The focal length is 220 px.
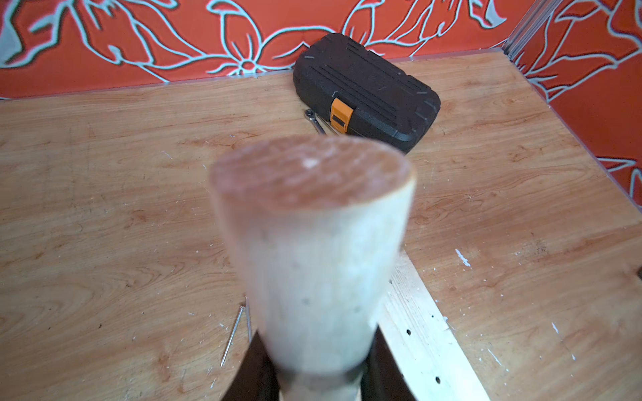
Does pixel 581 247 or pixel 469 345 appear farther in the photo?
pixel 581 247

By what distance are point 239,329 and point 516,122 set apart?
619 millimetres

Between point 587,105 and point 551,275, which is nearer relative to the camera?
point 551,275

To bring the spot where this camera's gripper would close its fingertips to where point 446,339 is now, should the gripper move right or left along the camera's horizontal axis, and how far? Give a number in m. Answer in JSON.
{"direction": "right", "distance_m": 0.149}

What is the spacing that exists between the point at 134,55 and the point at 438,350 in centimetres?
61.2

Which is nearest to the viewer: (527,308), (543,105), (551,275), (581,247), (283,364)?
(283,364)

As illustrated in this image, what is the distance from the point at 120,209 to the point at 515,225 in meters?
0.604

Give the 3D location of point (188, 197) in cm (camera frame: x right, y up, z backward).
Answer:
(-20.3, -0.5, -33.5)

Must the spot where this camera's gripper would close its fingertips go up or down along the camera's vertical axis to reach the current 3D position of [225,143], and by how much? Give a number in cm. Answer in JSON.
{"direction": "up", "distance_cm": 13.1}

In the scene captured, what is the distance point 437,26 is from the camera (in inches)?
20.14

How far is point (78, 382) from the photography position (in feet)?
0.775

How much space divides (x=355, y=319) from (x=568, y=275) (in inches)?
17.95

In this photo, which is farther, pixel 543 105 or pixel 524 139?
pixel 543 105

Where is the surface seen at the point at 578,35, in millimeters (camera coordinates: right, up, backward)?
(571, 333, -503)

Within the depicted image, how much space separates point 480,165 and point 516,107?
201 mm

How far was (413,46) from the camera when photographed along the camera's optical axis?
1.752 feet

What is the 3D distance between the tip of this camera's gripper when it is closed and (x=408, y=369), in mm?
232

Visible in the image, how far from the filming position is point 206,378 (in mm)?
248

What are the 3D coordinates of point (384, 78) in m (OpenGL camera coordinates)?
(0.102, 0.184, -0.384)

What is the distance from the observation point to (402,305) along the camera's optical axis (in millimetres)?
285

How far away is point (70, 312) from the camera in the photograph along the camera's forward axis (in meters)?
0.261

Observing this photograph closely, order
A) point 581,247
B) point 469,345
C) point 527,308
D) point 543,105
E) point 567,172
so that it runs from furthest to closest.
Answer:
point 543,105 → point 567,172 → point 581,247 → point 527,308 → point 469,345

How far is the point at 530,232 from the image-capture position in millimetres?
365

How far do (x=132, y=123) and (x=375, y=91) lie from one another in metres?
0.411

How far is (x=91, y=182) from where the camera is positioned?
33.0 centimetres

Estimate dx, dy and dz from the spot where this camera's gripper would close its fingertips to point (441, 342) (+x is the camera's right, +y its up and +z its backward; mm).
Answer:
(142, -119, -179)

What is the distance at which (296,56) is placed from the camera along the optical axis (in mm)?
467
